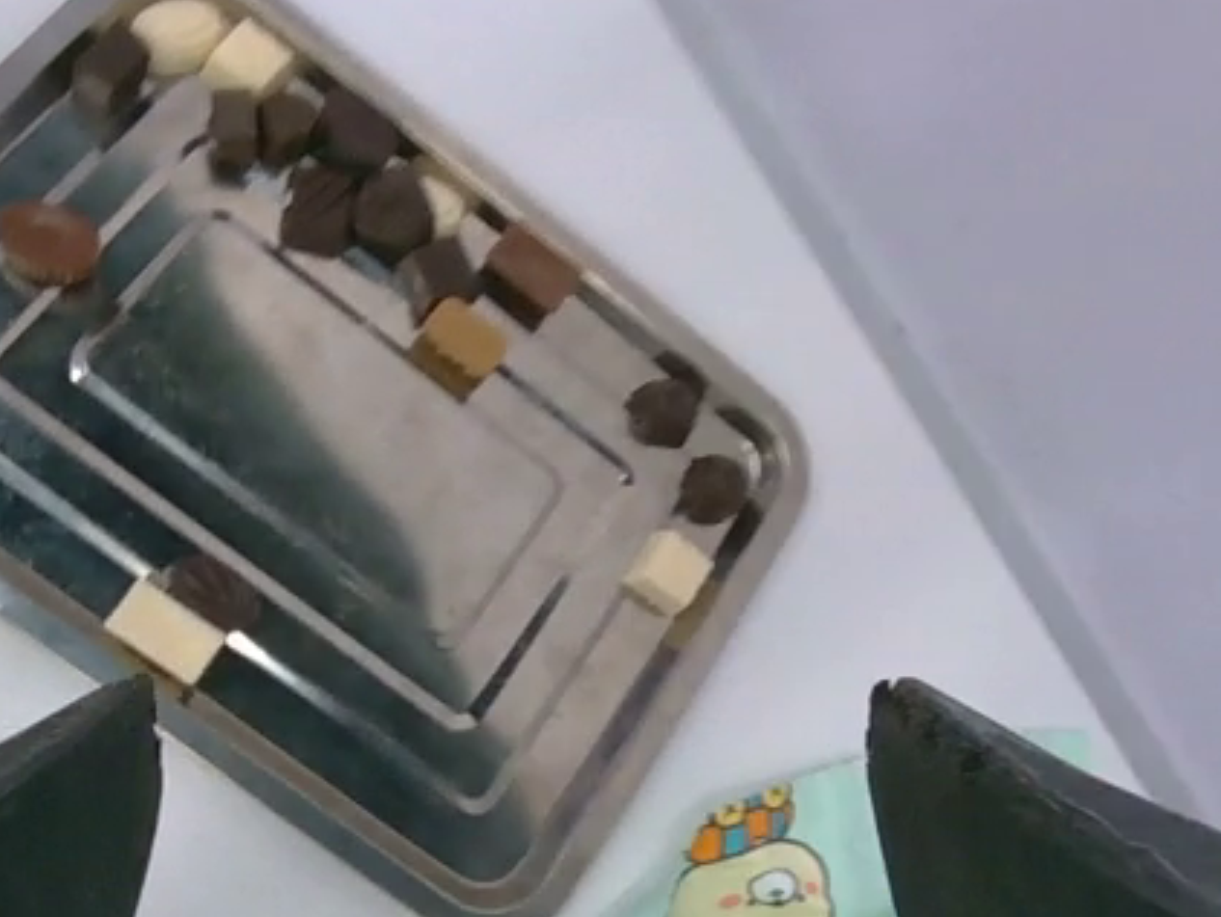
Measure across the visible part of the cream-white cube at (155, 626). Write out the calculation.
Physical size ≈ 3.6 cm
Opposite edges: (120, 603), (209, 663)
Size in pixels = √((209 − 120)² + (663 − 603)²) = 107 px
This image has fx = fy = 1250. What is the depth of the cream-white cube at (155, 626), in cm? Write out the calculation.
Distance = focal length × physical size / size in pixels = 1250 × 3.6 / 107 = 42.1 cm
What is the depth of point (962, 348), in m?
0.57
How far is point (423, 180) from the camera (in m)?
0.50
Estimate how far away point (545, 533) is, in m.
0.50
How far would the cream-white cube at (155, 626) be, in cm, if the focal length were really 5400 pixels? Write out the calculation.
Distance = focal length × physical size / size in pixels = 5400 × 3.6 / 107 = 181.7 cm
